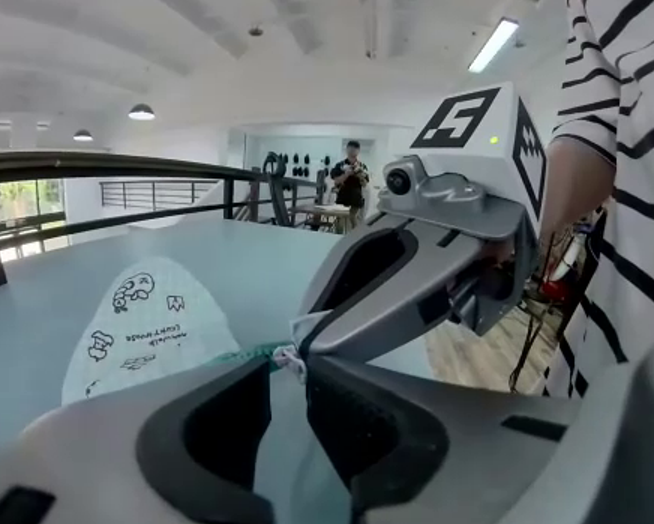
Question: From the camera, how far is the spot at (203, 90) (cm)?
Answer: 358 cm

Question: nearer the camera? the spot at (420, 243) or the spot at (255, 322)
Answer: The spot at (420, 243)

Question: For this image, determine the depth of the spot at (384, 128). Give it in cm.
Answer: 390 cm

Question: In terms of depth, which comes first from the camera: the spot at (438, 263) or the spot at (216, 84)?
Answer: The spot at (438, 263)

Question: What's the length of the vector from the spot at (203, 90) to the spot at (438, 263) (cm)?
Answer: 565 cm

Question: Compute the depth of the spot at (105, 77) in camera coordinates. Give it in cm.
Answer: 236 cm

